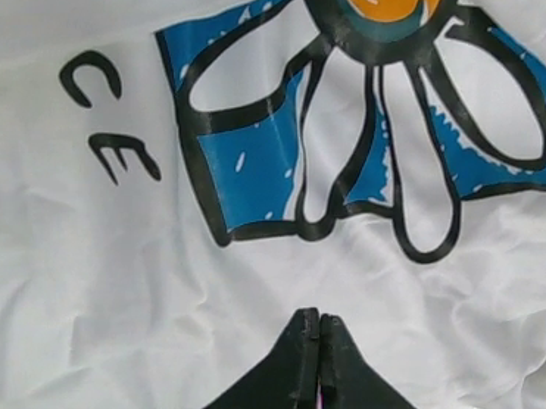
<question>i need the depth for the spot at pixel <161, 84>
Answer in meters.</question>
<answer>0.216 meters.</answer>
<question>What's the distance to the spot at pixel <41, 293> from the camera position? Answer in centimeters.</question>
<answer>23.1 centimeters.</answer>
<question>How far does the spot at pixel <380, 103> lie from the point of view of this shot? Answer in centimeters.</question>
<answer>22.4 centimeters.</answer>
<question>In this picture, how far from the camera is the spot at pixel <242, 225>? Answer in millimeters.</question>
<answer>236 millimeters.</answer>
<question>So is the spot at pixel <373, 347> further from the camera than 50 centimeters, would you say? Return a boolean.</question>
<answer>False</answer>
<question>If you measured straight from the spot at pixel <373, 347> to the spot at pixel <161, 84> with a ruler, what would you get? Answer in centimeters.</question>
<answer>16.1 centimeters.</answer>
